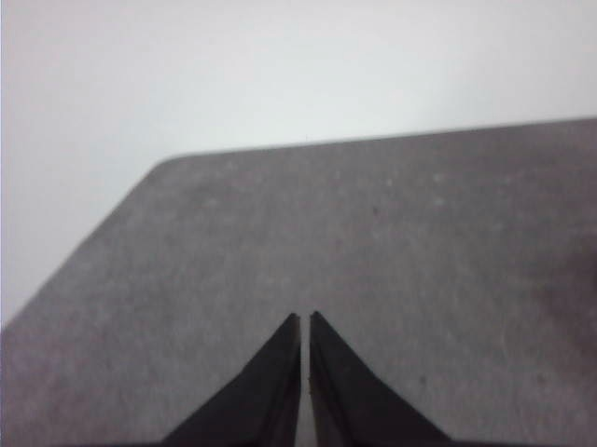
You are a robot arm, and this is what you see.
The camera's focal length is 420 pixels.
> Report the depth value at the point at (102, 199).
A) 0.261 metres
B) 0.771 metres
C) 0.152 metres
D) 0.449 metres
B) 0.771 metres
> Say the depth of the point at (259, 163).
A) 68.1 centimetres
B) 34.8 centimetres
A) 68.1 centimetres
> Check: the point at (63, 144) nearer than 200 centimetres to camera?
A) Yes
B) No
A) Yes
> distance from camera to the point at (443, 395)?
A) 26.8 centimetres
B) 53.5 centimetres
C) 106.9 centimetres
A) 26.8 centimetres
